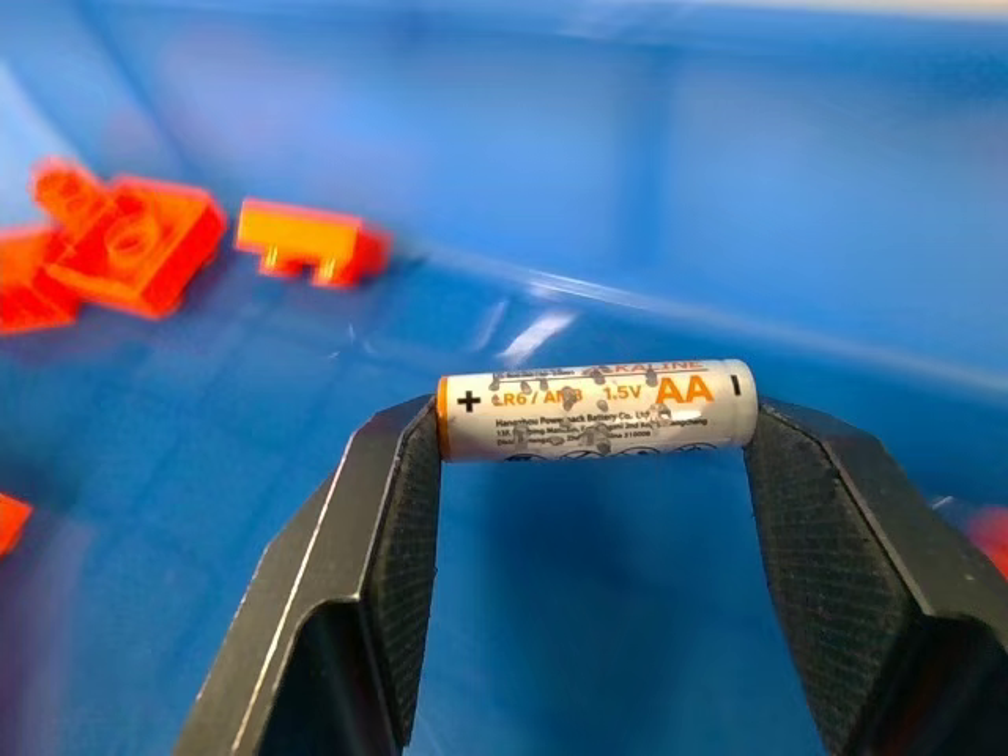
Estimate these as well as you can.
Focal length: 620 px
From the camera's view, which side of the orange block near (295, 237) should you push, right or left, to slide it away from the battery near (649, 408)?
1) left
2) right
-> 2
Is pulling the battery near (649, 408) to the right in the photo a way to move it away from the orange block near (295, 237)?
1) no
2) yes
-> 2
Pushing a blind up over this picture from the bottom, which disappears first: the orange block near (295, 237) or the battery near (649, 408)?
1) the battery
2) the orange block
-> 1
